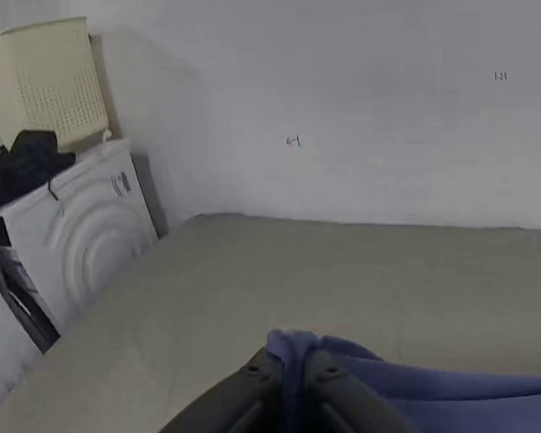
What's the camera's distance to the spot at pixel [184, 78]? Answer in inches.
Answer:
approx. 41.5 inches
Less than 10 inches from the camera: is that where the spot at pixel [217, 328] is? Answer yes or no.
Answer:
no
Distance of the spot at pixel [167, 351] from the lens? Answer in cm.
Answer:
approx. 66.3 centimetres
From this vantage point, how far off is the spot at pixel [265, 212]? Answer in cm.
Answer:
approx. 120.3 centimetres
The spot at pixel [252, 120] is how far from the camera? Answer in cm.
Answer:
approx. 104.6 centimetres
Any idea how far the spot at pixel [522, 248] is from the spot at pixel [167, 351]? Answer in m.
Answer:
approx. 0.978 metres
